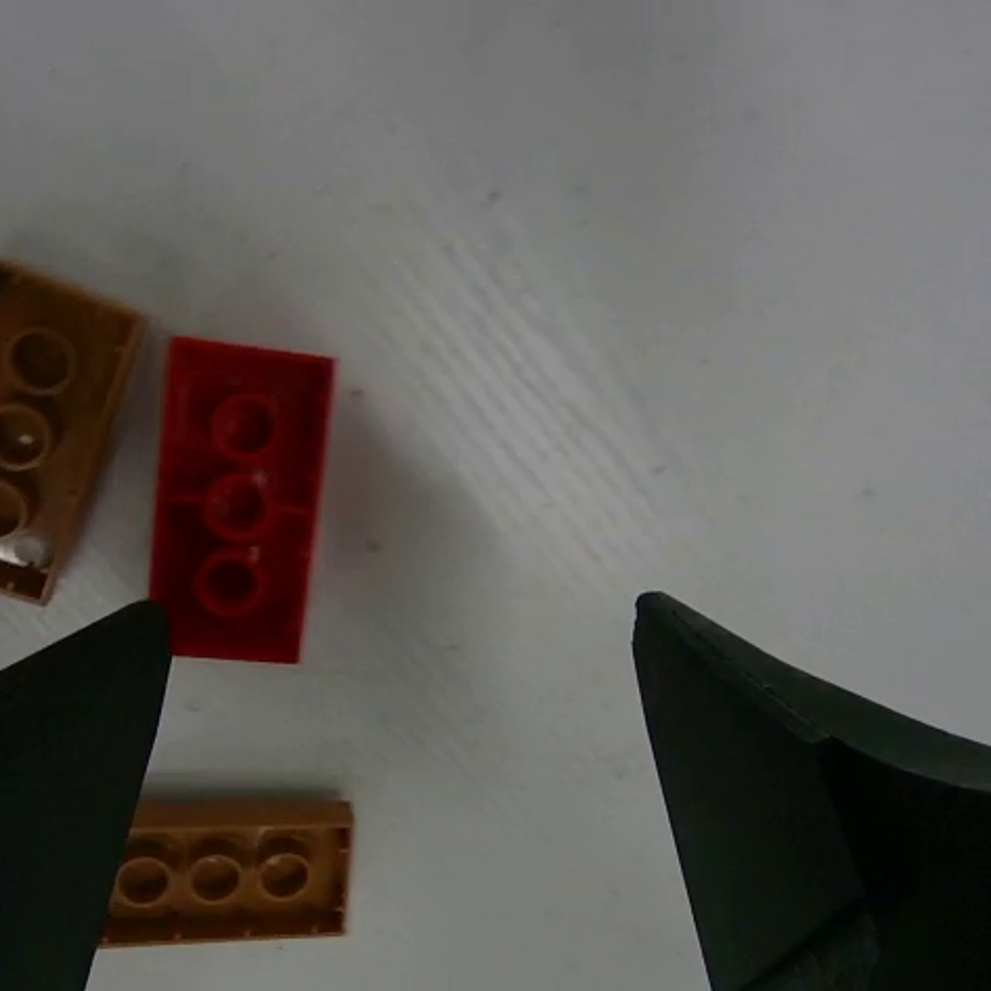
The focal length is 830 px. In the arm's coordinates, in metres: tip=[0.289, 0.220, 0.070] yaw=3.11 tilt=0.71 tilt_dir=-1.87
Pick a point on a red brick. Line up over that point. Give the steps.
Red brick: pixel (239, 499)
Where the gripper would land: (364, 555)
Offset right in the image ≈ -0.028 m
Offset up in the image ≈ 0.018 m
Image right, in the arm's axes = (cos(yaw), sin(yaw)) = (cos(3.11), sin(3.11)) = (-1.000, 0.032)
Image up, in the arm's axes = (-sin(yaw), cos(yaw)) = (-0.032, -1.000)
Move = offset right × image right + offset up × image up = -0.028 × (-1.000, 0.032) + 0.018 × (-0.032, -1.000) = (0.027, -0.019) m
Goal = tip + move = (0.289, 0.220) + (0.027, -0.019) = (0.316, 0.201) m
Distance to move = √(0.027² + (-0.019)²) = 0.033 m
Already lined up (within 0.02 m)? 0.033 ≥ 0.02, so no
